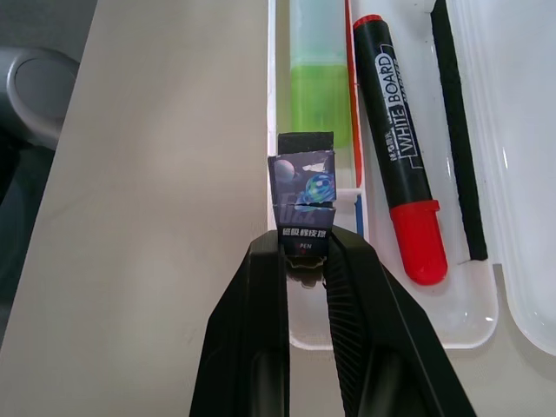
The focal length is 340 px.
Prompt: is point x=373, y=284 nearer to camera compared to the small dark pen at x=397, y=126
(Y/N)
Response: Y

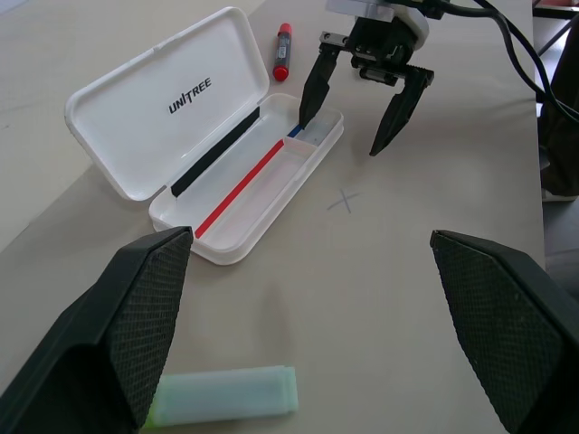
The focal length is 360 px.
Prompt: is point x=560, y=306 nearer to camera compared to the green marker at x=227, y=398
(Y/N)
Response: Y

